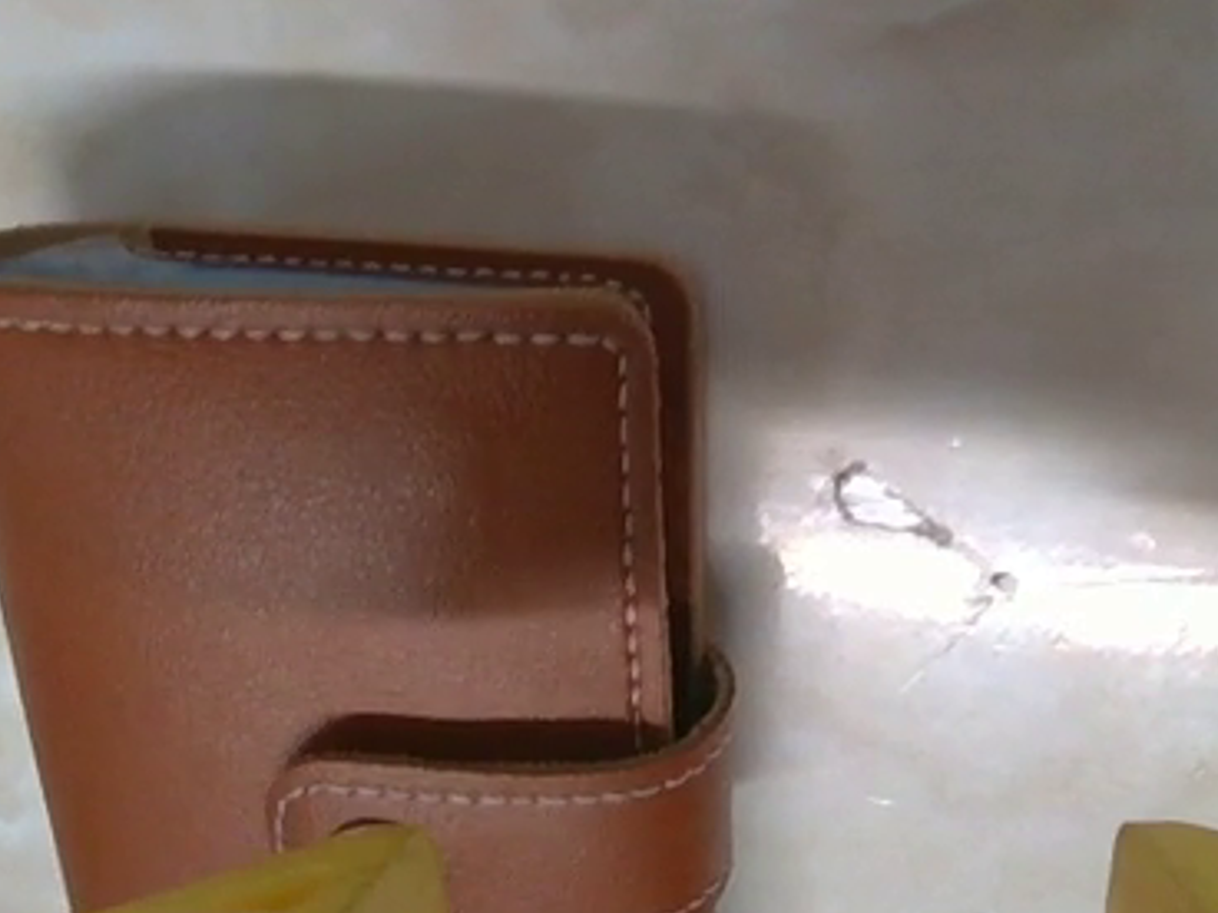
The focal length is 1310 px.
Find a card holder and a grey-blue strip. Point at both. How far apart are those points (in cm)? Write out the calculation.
Card holder: at (339, 580), depth ≈ 11.5 cm
Grey-blue strip: at (273, 266), depth ≈ 12.2 cm
Offset across the image ≈ 3.0 cm
Depth offset = 12.2 - 11.5 = 0.7 cm
Straight-line distance = √(offset across the image² + depth offset²) = √(3.0² + 0.7²) = 3.1 cm
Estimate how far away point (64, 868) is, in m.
0.14
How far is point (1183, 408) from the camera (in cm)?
11.9
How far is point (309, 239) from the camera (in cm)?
13.1
